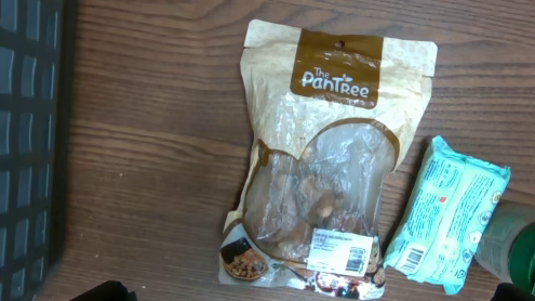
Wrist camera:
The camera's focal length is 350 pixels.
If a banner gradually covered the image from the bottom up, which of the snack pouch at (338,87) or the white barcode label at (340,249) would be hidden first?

The white barcode label.

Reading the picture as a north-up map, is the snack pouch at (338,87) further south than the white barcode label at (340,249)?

No.

